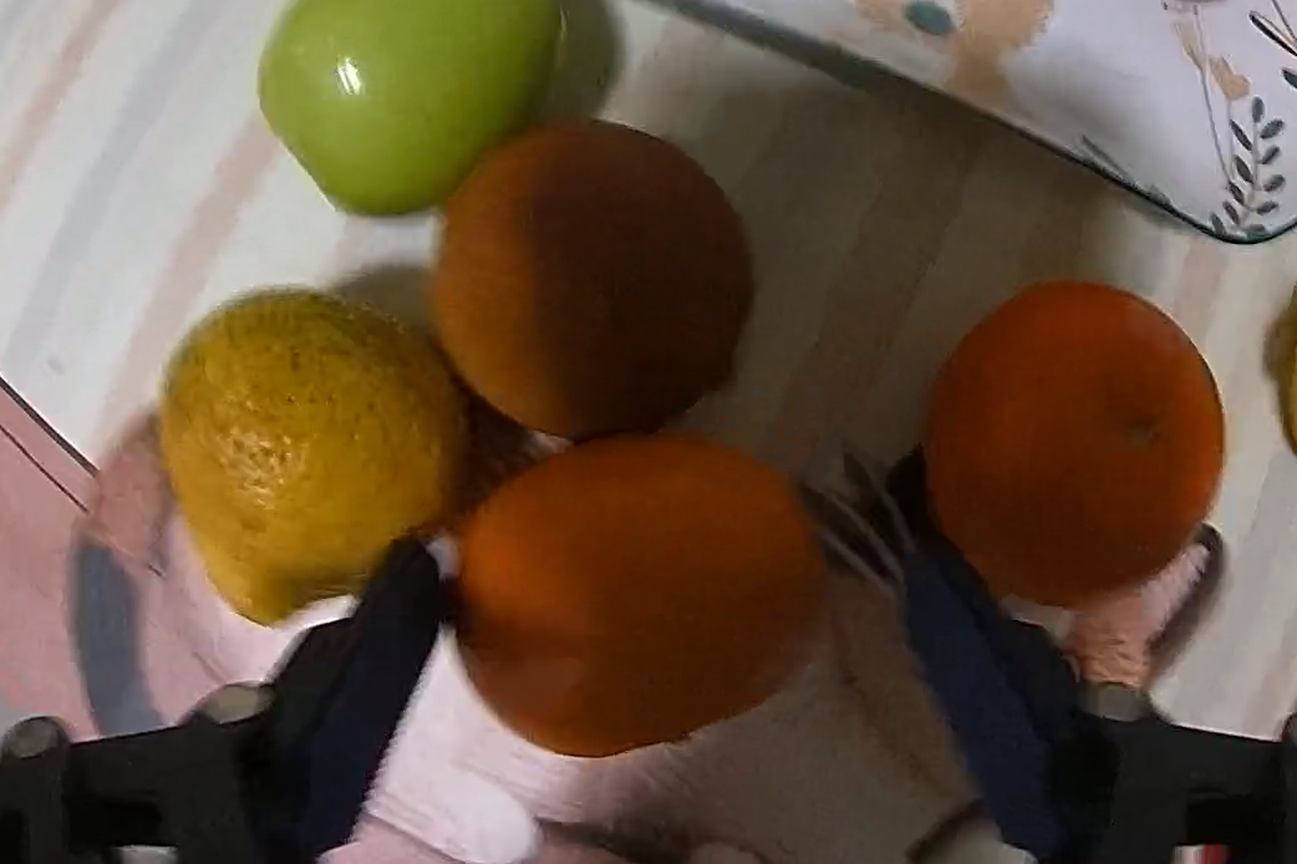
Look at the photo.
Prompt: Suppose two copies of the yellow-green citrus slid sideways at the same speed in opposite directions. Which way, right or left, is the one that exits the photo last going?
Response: Right

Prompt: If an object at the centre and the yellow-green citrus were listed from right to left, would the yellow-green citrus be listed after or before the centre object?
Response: After

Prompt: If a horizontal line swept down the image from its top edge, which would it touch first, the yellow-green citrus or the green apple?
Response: The green apple

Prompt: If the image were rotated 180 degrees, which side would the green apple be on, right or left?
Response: Right

